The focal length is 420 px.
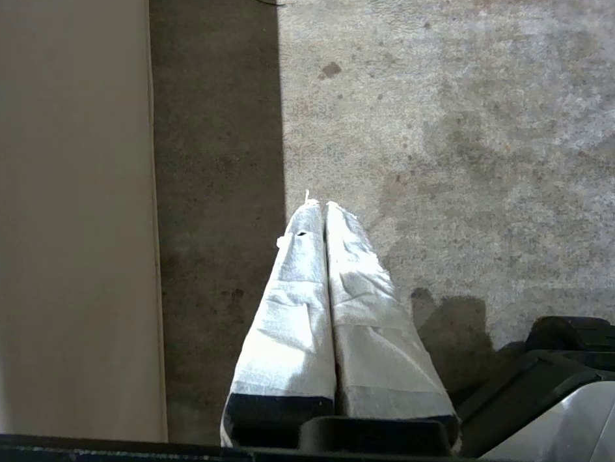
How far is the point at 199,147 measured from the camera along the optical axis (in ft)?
1.88

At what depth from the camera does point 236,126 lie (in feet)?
1.88

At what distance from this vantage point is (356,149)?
1.890 ft

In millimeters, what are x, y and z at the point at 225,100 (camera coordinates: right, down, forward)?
(-113, -179, 571)

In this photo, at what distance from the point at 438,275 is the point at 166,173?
39.8 cm

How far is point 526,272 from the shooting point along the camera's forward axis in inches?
22.94

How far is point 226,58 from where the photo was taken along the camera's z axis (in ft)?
1.87

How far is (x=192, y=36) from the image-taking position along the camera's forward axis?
1.866 feet

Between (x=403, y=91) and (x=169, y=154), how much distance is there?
12.98 inches

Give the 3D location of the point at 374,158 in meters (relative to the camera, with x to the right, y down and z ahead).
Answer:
(0.089, -0.098, 0.577)

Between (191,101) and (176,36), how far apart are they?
3.61 inches

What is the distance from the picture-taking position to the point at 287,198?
57.6 centimetres

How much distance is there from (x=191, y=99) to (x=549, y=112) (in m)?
0.48

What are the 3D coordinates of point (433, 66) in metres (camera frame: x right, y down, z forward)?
(0.167, -0.219, 0.575)

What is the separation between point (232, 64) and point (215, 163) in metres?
0.14

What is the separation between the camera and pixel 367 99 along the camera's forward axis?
575 mm

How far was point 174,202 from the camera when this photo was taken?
572mm

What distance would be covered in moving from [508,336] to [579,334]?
0.09 meters
